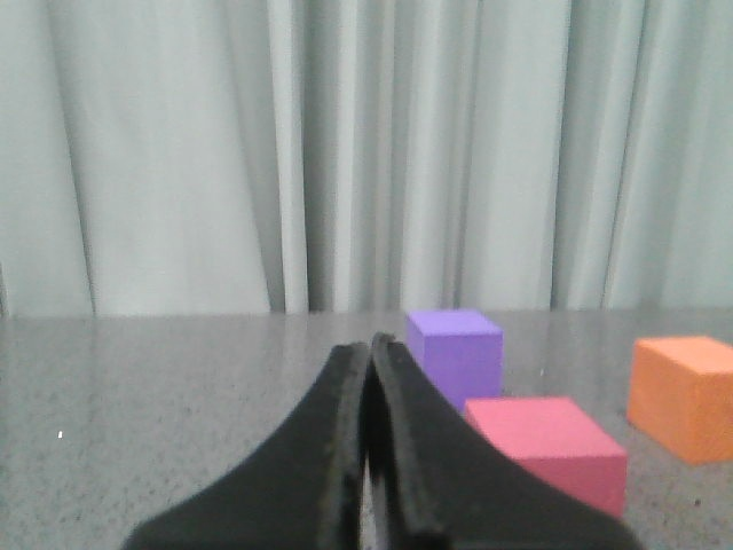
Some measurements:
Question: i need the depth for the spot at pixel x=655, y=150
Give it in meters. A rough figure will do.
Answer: 0.70 m

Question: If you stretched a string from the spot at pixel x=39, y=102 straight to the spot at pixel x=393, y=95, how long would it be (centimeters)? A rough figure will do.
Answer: 39 cm

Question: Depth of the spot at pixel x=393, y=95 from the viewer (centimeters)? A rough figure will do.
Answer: 67 cm

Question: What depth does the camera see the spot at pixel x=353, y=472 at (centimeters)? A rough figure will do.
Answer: 8 cm

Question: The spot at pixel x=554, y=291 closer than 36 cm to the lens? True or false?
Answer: false

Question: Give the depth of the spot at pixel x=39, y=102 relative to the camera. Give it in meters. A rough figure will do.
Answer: 0.60 m

